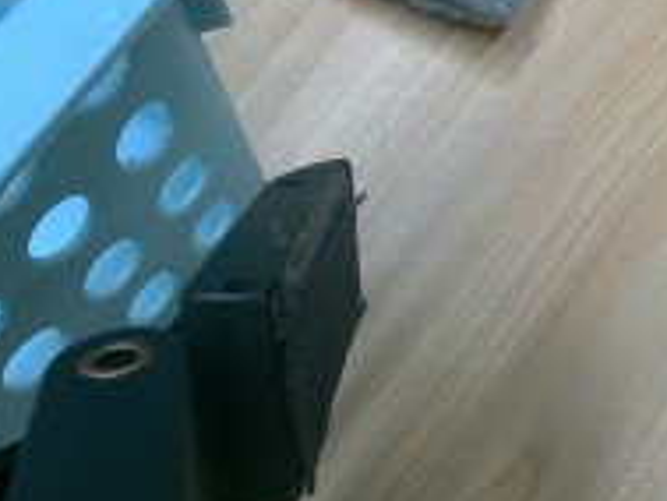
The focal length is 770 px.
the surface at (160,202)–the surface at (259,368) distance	4.6cm
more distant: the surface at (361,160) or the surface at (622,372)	The surface at (361,160)
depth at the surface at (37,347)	11.2cm
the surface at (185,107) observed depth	10.7cm
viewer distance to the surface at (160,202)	11.6cm
